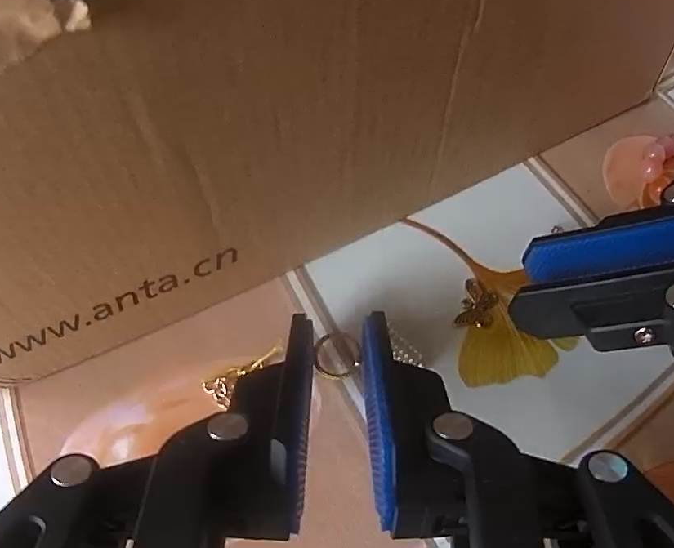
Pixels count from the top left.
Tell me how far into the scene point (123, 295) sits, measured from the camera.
0.119m

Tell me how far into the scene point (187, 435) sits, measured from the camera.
0.080m

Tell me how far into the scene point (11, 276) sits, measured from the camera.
0.094m

